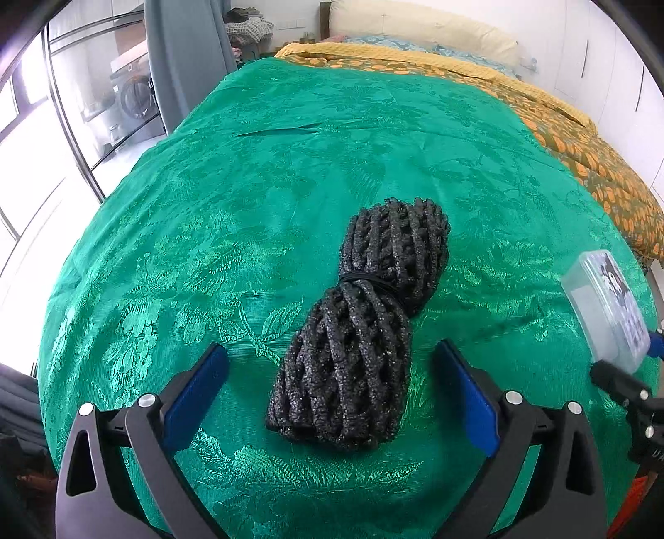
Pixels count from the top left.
Estimate how far from the lens the green bedspread at (291, 166) is. [centimeters] Number only.
20.3

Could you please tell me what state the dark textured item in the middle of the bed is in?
Bundled and tied around the middle

Range to the spot at (403, 186), in centimeters? Number only.
18.4

From where this photo was taken, how far away is the spot at (227, 338), in centimeters? Number only.
11.5

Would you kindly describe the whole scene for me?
The photo looks down over a bed covered with a shiny green, floral-patterned cloth, with an orange patterned cover and a pale pillow towards the far end. A black, textured bundle tied at its middle lies in the centre, and a clear plastic container with a printed label is at the right. Black gripper jaws with blue pads reach in from the bottom, while white cupboards and a grey curtain can be seen in the background.

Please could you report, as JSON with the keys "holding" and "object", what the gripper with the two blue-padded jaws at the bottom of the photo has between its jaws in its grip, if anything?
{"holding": false, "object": null}

